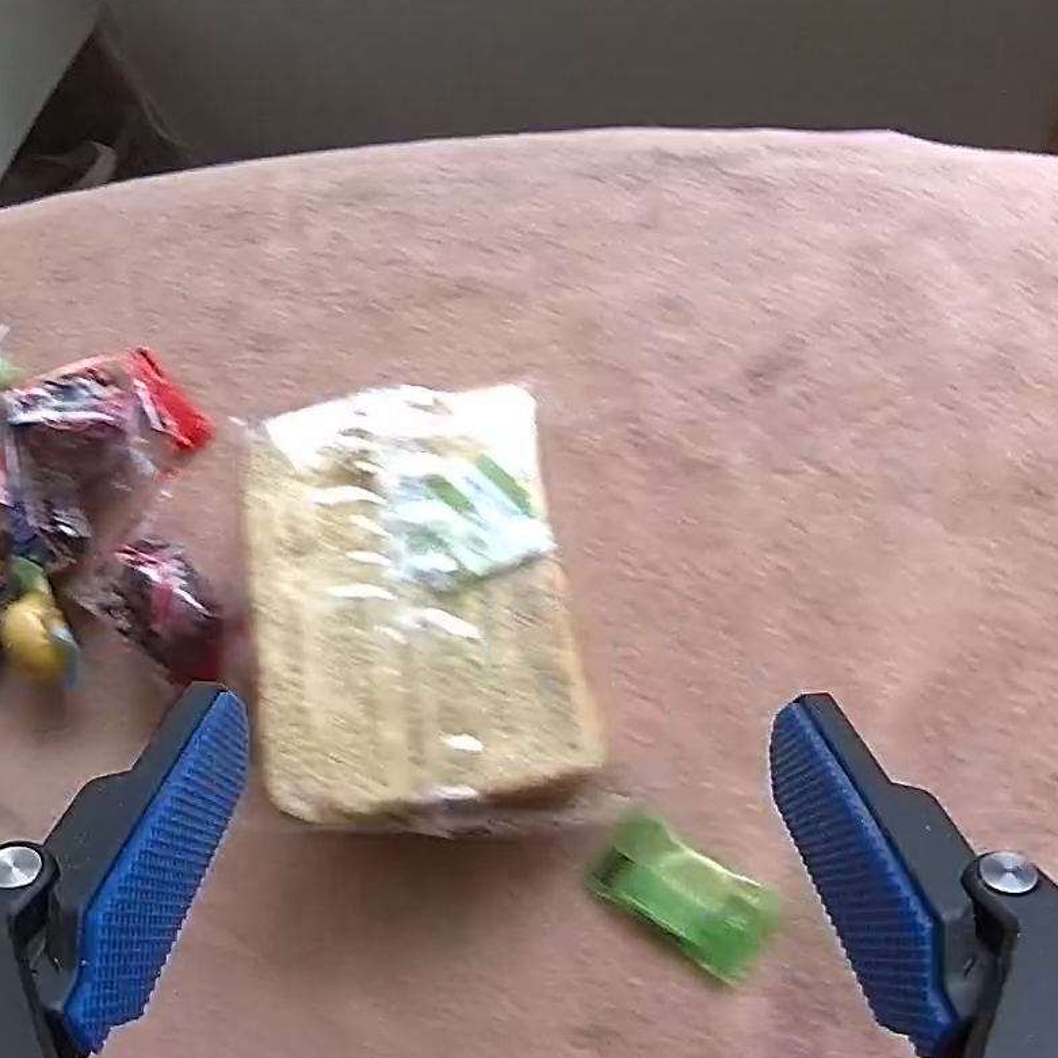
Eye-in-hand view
Given the wrapped yellow cake block at (417, 615) and the small green packet, the object that is smaller in reality is the small green packet.
If the wrapped yellow cake block at (417, 615) were picked up and set down at the pink cloth at (837, 439), it would have traveled across the image to the right.
Along the image's vertical axis, the wrapped yellow cake block at (417, 615) is displaced from the small green packet in this direction: up.
In image terms, the vertical direction the pink cloth at (837, 439) must move to reach the wrapped yellow cake block at (417, 615) is down.
